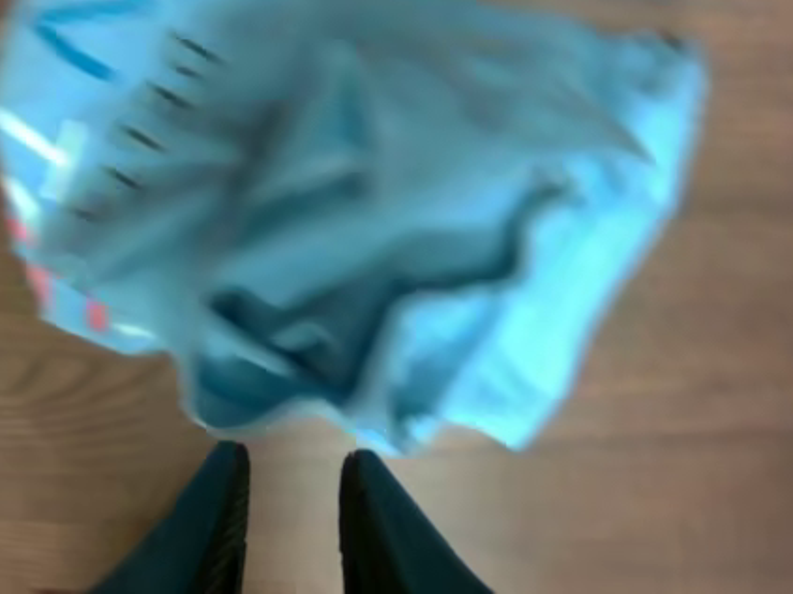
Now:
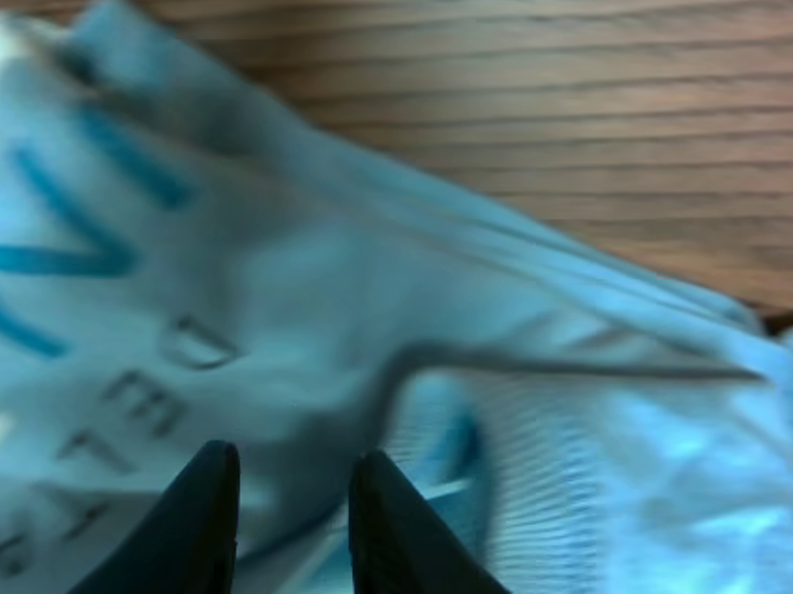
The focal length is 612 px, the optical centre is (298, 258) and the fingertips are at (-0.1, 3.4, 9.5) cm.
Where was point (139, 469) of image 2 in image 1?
[167, 149]
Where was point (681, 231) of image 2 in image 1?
out of view
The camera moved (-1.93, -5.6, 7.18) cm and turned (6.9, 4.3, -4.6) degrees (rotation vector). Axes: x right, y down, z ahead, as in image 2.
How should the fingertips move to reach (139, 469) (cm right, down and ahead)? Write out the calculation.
Match in image 1: (167, 149)
Lens distortion: small
With the camera's turn undone = (167, 149) rotated by (-6.9, -4.3, 4.6) degrees = (127, 210)
Parallax in y = 210 - 469 = -259 px
Pixels from centre = 210 - 258 = -48 px
Depth = (focal length × move down - pixels from centre × move ahead) / parallax = (612 × (-5.6) - (-48) × 7.18) / (-259) = (-3427.2 - (-344.64)) / (-259) = -3082.56 / (-259) = 11.9 cm
Right of the camera = (x - centre x) × depth / focal length = (139 - 298) × 11.9 / 612 = -3.1 cm
Down from the camera = (y - centre y) × depth / focal length = (469 - 258) × 11.9 / 612 = 4.1 cm
From the fingertips = (right, down, depth) - fingertips = (-3.1, 4.1, 11.9) - (-0.1, 3.4, 9.5) = (-3.0, 0.7, 2.4) cm
Between the fingers? no
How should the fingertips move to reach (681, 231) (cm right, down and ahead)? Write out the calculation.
Match in image 1: out of view, so can't triangulate
Estimated depth ≈ 14.9 cm
Right of the camera = (x - centre x) × depth / focal length = (681 - 298) × 14.9 / 612 = 9.3 cm
Down from the camera = (y - centre y) × depth / focal length = (231 - 258) × 14.9 / 612 = -0.7 cm
From the fingertips = (right, down, depth) - fingertips = (9.3, -0.7, 14.9) - (-0.1, 3.4, 9.5) = (9.4, -4.1, 5.4) cm
Between the fingers? no
